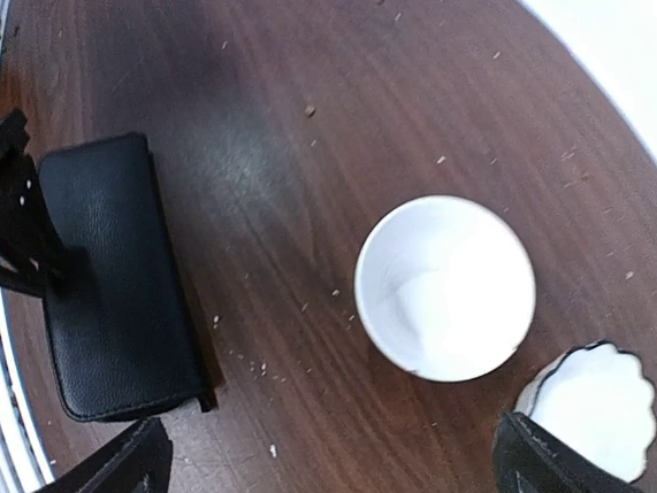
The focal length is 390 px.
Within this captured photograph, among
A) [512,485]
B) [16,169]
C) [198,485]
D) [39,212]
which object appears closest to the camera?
[512,485]

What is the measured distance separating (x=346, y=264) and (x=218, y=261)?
0.098 m

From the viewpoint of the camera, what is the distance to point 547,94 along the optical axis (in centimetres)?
37.2

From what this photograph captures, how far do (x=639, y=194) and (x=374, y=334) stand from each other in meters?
0.361

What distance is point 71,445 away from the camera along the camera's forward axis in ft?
0.761

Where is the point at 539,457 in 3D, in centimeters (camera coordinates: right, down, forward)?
(4.8, 4.9, 7.2)

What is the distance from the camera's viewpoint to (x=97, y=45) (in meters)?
0.363

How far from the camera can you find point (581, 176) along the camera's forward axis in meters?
0.339

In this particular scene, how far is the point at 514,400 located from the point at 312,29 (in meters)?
0.408

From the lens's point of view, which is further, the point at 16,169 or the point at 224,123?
the point at 224,123

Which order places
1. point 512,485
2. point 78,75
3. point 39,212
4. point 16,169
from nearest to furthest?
point 512,485 < point 16,169 < point 39,212 < point 78,75

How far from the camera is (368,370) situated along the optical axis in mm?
270

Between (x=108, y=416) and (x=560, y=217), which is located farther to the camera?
(x=560, y=217)

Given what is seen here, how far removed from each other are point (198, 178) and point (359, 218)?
0.451 feet

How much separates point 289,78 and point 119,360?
287mm

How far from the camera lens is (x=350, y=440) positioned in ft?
0.829

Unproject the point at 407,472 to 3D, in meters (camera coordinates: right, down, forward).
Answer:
(0.057, 0.164, 0.246)

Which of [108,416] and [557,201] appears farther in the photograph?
[557,201]

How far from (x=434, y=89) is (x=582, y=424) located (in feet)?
1.104

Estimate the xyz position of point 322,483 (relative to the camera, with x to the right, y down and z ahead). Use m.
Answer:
(-0.004, 0.167, 0.241)

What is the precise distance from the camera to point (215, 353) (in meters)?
0.267

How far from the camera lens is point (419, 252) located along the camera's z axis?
0.278m

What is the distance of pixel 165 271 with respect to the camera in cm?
26.1
